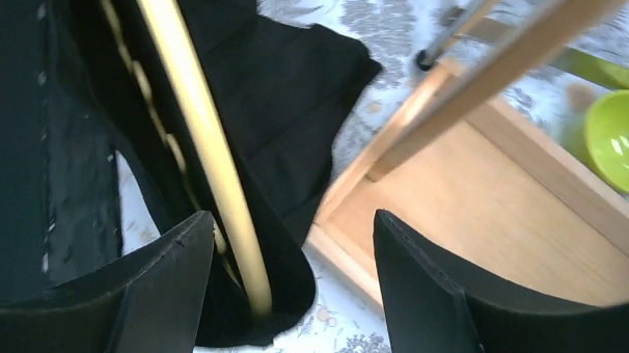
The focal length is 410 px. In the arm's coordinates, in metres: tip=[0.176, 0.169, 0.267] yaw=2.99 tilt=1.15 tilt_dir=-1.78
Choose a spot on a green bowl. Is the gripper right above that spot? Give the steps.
Green bowl: at (600, 140)
Spot straight below the gripper: (287, 228)
Offset right in the image ≈ 0.355 m
Offset up in the image ≈ 0.124 m
Image right, in the arm's axes = (cos(yaw), sin(yaw)) = (cos(2.99), sin(2.99)) = (-0.989, 0.151)
Image up, in the arm's axes = (-sin(yaw), cos(yaw)) = (-0.151, -0.989)
Move = offset right · image right + offset up · image up = 0.355 · (-0.989, 0.151) + 0.124 · (-0.151, -0.989) = (-0.370, -0.069) m
Goal = tip + move = (0.176, 0.169) + (-0.370, -0.069) = (-0.194, 0.100) m
Distance to move = √((-0.370)² + (-0.069)²) = 0.376 m
Lined up (within 0.02 m)? 0.376 ≥ 0.02, so no
